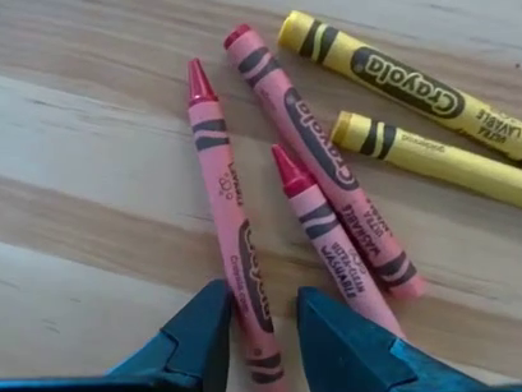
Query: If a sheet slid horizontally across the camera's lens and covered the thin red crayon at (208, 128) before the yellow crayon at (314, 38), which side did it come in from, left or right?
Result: left
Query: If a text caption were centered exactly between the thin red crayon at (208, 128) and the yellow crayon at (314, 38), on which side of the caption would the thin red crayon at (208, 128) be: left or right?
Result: left
